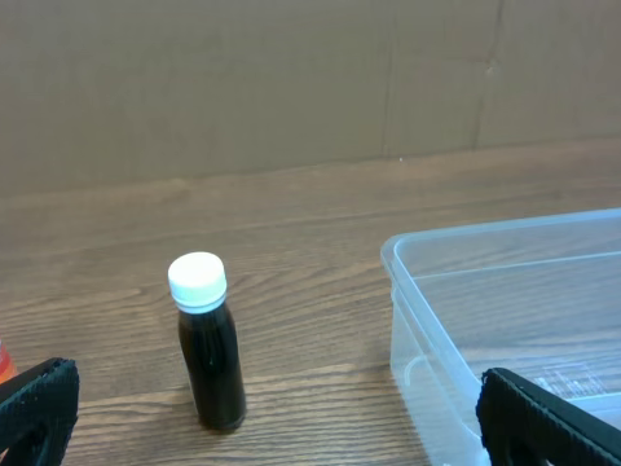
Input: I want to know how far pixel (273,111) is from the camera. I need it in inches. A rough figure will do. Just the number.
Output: 22
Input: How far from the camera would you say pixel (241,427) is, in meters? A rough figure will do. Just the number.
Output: 0.26
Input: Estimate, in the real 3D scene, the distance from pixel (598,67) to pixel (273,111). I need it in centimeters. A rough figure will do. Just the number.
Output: 47
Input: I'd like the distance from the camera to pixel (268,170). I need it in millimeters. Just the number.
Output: 613
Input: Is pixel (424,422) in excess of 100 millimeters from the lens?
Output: Yes
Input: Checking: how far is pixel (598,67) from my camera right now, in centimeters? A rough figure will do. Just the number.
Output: 63
